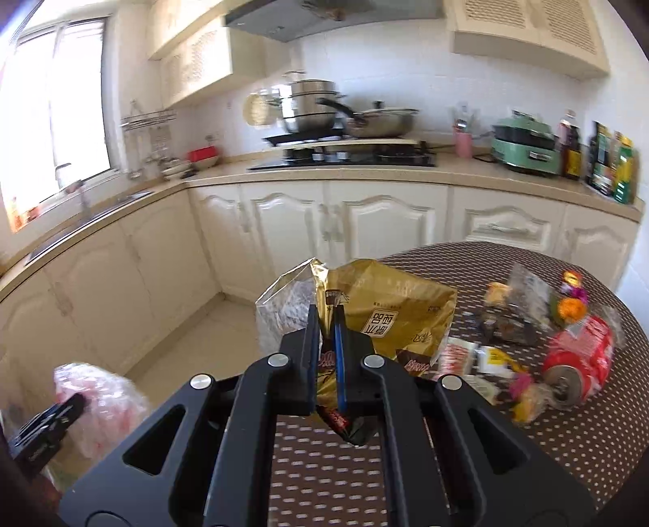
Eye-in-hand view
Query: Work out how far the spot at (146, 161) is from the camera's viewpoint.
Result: 132.0 centimeters
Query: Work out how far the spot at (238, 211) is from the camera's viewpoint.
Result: 106.6 centimeters
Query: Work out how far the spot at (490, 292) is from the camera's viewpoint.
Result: 27.5 centimeters
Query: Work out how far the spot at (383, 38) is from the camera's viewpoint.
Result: 90.5 centimeters
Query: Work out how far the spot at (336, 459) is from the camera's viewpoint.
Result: 14.5 centimeters
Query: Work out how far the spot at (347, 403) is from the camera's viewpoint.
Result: 6.3 centimeters
